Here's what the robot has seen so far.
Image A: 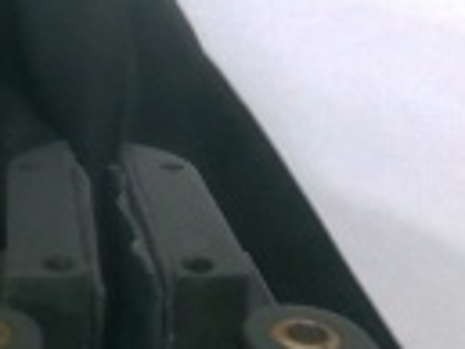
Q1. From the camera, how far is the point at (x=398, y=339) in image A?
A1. Around 14.3cm

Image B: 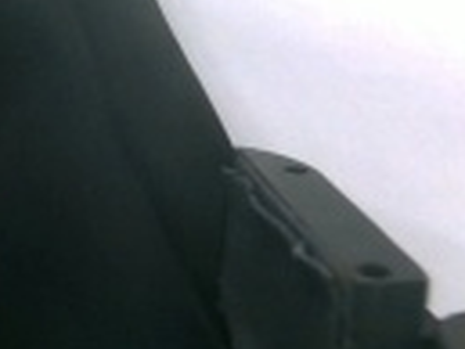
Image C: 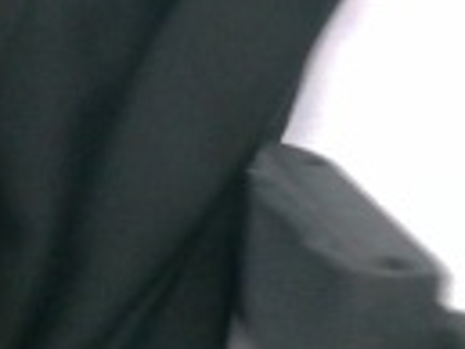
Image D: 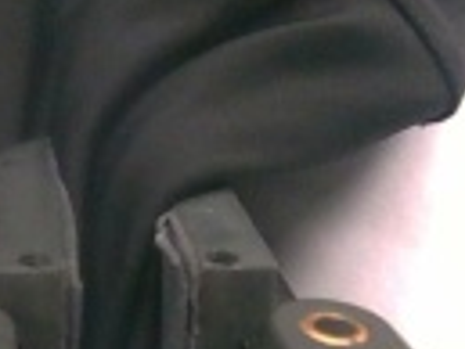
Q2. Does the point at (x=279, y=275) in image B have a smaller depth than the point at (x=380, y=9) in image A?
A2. Yep

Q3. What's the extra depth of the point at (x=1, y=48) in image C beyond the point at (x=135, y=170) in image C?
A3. Around 3.1cm

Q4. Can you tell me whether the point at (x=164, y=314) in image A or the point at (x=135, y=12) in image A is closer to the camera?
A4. The point at (x=164, y=314) in image A

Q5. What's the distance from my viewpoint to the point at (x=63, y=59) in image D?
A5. Around 14.2cm

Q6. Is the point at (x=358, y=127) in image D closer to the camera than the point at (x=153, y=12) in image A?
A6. Yep

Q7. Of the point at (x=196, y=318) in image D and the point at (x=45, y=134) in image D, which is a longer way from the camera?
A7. The point at (x=45, y=134) in image D

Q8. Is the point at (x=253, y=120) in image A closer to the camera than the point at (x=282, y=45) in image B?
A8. Yep

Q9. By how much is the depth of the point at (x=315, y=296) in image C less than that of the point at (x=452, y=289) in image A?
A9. 6.7cm

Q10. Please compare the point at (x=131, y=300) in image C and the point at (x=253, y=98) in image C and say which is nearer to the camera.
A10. The point at (x=131, y=300) in image C

